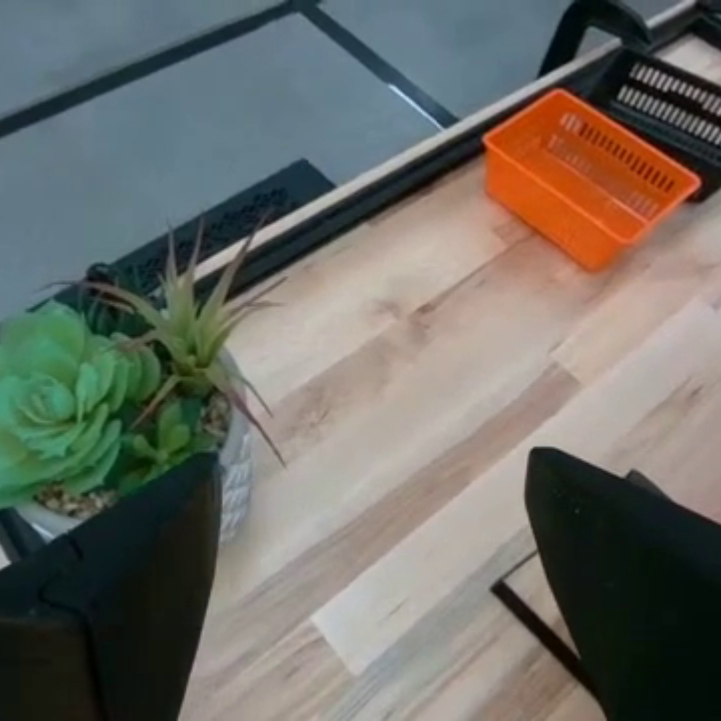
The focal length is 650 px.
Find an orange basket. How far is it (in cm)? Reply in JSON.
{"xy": [581, 177], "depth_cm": 59.5}
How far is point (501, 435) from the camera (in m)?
0.470
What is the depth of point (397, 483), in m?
0.447
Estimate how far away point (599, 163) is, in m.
0.587
